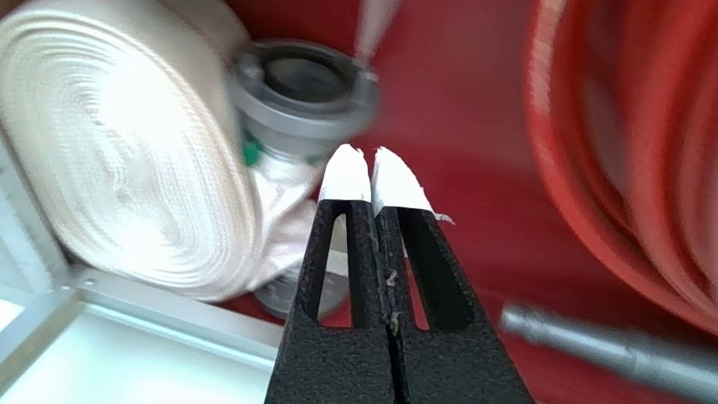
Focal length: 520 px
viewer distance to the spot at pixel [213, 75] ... 33.2 cm
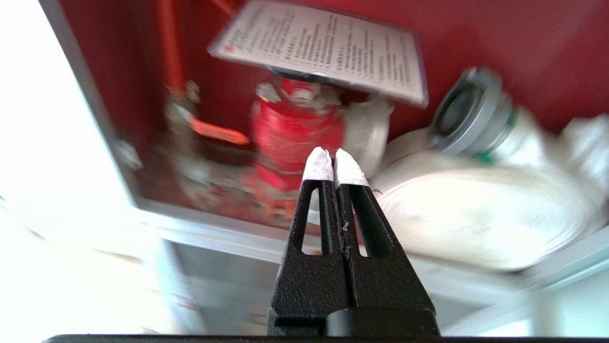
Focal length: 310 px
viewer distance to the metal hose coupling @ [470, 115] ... 32.5 cm
